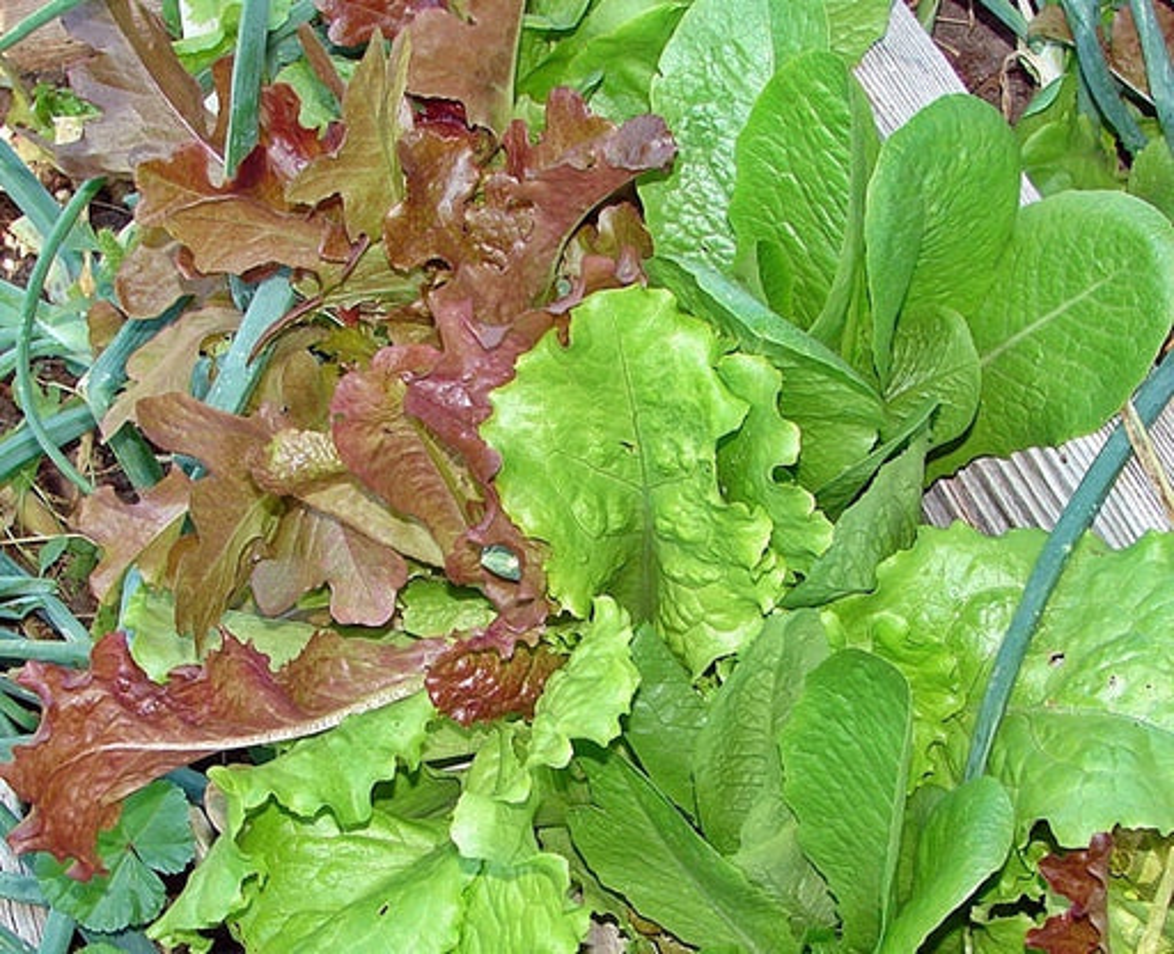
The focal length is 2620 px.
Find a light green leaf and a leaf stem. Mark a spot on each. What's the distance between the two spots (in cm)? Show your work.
Light green leaf: at (634, 473), depth ≈ 101.1 cm
Leaf stem: at (30, 319), depth ≈ 115.2 cm
Offset across the image ≈ 27.1 cm
Depth offset = 115.2 − 101.1 = 14.1 cm
Straight-line distance = √(offset across the image² + depth offset²) = √(27.1² + 14.1²) = 30.5 cm
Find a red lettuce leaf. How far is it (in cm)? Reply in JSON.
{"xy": [514, 202], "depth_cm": 105.4}
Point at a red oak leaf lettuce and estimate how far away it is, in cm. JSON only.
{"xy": [246, 198], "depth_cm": 106.4}
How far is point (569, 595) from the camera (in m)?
1.009
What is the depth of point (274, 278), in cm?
110.0
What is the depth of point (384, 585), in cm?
105.5
